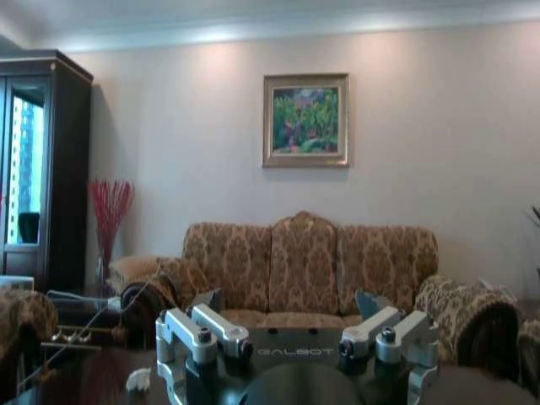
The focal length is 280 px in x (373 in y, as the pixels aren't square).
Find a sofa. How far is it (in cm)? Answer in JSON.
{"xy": [308, 261], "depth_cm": 213.2}
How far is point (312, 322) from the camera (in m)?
1.823
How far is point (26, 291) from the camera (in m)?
1.306
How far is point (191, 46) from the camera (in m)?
2.691
